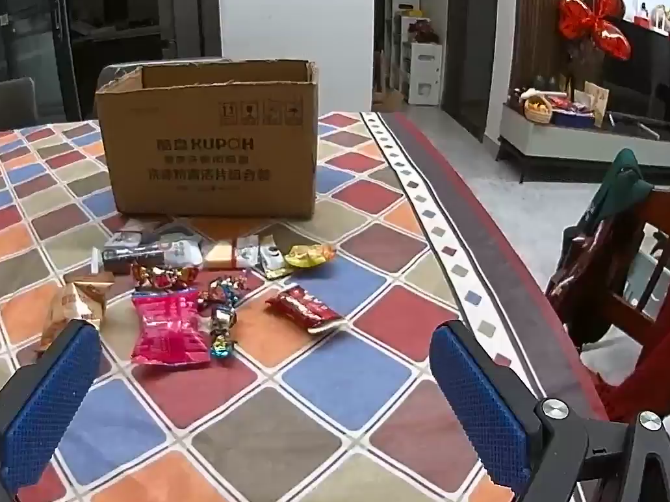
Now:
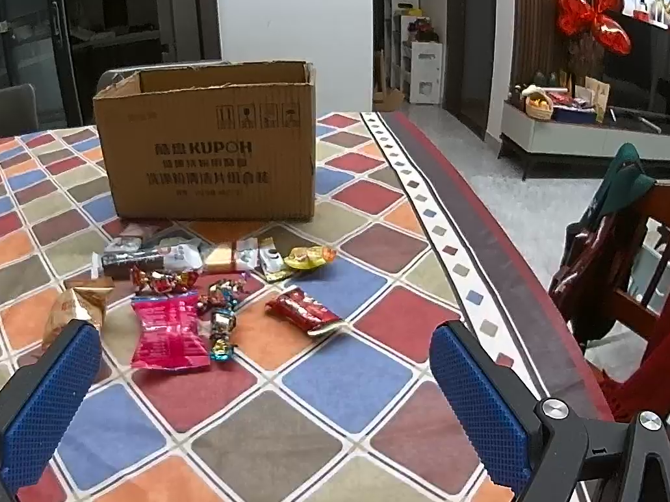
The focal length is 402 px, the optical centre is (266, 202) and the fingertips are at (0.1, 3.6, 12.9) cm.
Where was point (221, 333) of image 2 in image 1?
[221, 329]
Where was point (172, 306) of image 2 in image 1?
[172, 301]
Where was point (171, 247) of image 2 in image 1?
[172, 242]
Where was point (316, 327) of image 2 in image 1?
[316, 325]
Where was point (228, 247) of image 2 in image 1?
[228, 244]
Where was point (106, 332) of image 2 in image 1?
[106, 326]
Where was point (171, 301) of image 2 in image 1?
[171, 297]
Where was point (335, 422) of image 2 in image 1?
[334, 419]
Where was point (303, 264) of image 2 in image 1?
[303, 262]
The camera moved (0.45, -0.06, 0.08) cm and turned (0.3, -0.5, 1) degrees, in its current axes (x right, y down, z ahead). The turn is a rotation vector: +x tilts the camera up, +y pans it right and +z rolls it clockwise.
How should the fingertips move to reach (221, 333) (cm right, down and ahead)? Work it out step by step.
Match in image 1: (221, 329)
Lens distortion: small
With the camera's turn undone = (221, 329) rotated by (-0.3, 0.5, -1) degrees = (227, 332)
Disparity in x = 227 − 221 = 6 px, too small to triangulate
Estimated depth ≈ 28.0 cm
Right of the camera ≈ -3.3 cm
Down from the camera ≈ 9.5 cm
From the fingertips = (right, down, depth) − fingertips = (-3.3, 9.5, 28.0) − (0.1, 3.6, 12.9) = (-3.4, 5.9, 15.1) cm
If I closed now, would that point be between the fingertips? no
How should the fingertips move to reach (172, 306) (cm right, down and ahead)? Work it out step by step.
Match in image 1: (172, 301)
Lens distortion: small
With the camera's turn undone = (172, 301) rotated by (-0.3, 0.5, -1) degrees = (177, 305)
Disparity in x = 177 − 172 = 5 px, too small to triangulate
Estimated depth ≈ 30.1 cm
Right of the camera ≈ -7.3 cm
Down from the camera ≈ 8.1 cm
From the fingertips = (right, down, depth) − fingertips = (-7.3, 8.1, 30.1) − (0.1, 3.6, 12.9) = (-7.4, 4.5, 17.2) cm
If I closed now, would that point be between the fingertips? no
